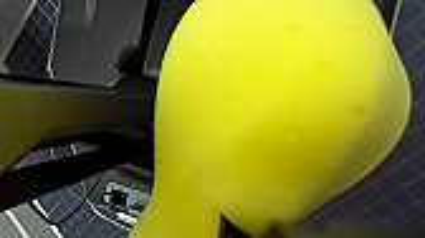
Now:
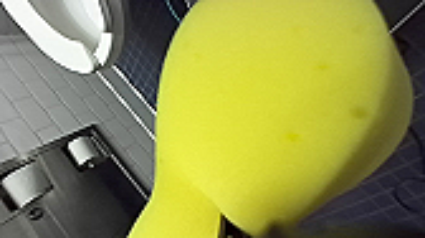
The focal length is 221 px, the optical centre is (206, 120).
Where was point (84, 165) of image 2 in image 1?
out of view
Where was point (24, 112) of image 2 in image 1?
out of view
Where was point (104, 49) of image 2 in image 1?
out of view
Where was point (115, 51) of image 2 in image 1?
out of view
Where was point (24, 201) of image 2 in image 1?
out of view
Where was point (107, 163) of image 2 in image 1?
out of view
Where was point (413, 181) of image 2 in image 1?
out of view
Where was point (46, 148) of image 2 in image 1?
out of view
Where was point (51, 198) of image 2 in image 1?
out of view
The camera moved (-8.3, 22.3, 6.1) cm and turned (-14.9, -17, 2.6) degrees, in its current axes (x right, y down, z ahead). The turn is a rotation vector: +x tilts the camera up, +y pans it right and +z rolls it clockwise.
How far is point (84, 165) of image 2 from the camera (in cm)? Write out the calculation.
In image 1: out of view, so can't triangulate
Estimated depth ≈ 87.2 cm
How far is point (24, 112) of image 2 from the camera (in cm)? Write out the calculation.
In image 1: out of view, so can't triangulate
Estimated depth ≈ 87.9 cm
